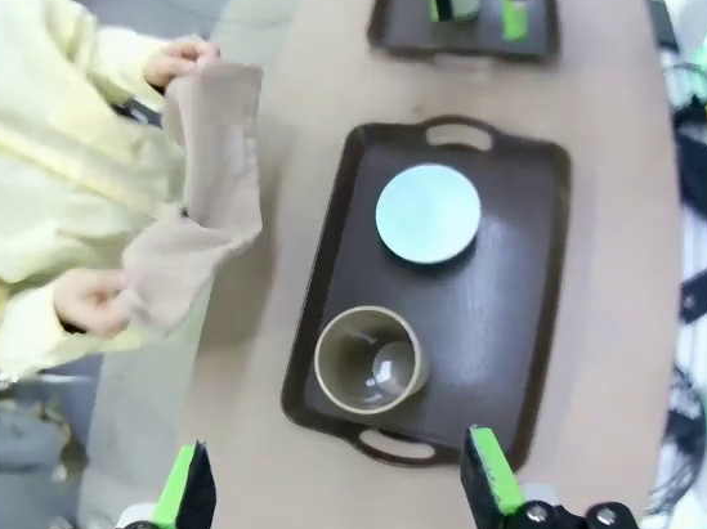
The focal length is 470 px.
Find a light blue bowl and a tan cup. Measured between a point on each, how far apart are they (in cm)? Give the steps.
Light blue bowl: at (429, 209), depth ≈ 49.1 cm
Tan cup: at (368, 359), depth ≈ 50.5 cm
Offset across the image ≈ 17.7 cm
Depth offset = 50.5 − 49.1 = 1.4 cm
Distance = √(offset across the image² + depth offset²) = √(17.7² + 1.4²) = 17.8 cm
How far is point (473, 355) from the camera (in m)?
0.492
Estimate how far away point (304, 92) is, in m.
0.655
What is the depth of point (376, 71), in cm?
62.2
